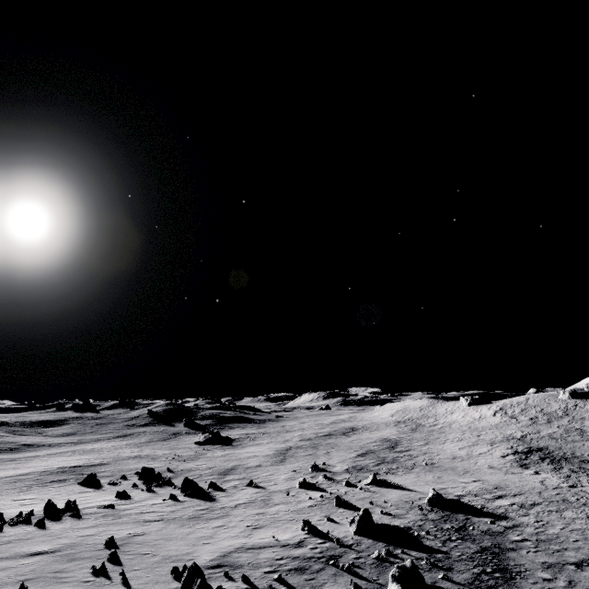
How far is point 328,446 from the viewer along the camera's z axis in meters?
51.8

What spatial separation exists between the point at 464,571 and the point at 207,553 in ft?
38.8

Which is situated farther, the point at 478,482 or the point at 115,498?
the point at 478,482

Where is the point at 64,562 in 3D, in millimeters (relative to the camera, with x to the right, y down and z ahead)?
(-9649, 11273, 12375)

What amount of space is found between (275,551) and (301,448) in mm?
39479

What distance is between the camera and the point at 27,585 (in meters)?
10.0

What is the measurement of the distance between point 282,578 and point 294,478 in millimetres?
21393

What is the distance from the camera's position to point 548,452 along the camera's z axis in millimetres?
38312

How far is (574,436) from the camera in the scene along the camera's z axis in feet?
145

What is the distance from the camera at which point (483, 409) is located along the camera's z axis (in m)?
71.6

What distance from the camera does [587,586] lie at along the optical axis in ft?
40.0

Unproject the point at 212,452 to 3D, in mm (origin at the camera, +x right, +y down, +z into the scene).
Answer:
(-14754, 28271, 52750)

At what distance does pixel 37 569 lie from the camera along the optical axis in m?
11.7

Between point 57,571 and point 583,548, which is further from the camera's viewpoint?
point 583,548

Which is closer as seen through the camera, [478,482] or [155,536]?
[155,536]

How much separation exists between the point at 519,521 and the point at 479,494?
18.8ft

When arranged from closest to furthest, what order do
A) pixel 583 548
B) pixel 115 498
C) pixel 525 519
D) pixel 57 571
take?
pixel 57 571, pixel 583 548, pixel 525 519, pixel 115 498

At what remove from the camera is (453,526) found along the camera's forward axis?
18.0 m

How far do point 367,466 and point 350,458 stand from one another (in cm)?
544

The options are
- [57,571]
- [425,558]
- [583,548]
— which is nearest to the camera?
[57,571]

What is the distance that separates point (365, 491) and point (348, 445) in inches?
1090

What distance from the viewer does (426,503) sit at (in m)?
21.8

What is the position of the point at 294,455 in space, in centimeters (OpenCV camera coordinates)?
(7, 2500, 4584)
